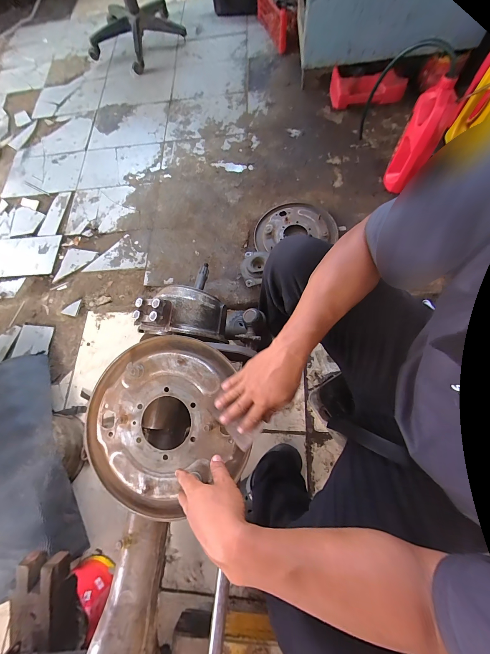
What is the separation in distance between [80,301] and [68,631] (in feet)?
2.968

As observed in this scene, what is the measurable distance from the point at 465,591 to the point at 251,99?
155.2 centimetres

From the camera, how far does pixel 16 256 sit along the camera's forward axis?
3.417ft

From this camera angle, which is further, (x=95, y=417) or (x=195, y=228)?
(x=195, y=228)

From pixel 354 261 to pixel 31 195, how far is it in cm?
145.7

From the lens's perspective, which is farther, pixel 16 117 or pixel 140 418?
pixel 16 117

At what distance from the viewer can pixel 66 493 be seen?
2.203 feet

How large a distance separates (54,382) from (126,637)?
742mm

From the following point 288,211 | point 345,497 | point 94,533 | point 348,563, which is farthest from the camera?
point 288,211

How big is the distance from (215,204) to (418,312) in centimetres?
85.8

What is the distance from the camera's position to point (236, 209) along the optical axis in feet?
3.273

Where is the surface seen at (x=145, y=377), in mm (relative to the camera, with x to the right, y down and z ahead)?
(-183, 92, 461)

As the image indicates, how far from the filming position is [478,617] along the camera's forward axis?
197mm

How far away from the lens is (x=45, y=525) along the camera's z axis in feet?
2.045

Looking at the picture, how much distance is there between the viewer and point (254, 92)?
1126 millimetres

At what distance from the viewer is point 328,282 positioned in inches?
13.87

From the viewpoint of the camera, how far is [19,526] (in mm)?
615

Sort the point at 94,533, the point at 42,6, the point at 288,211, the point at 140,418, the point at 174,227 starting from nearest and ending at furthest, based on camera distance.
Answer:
1. the point at 140,418
2. the point at 94,533
3. the point at 288,211
4. the point at 174,227
5. the point at 42,6

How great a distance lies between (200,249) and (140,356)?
0.602 meters

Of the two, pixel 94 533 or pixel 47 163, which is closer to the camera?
pixel 94 533

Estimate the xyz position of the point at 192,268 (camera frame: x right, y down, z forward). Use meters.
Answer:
(-0.198, -0.220, 0.948)

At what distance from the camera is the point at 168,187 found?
42.30 inches

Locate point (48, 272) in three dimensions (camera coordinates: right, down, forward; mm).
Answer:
(-791, -219, 1008)
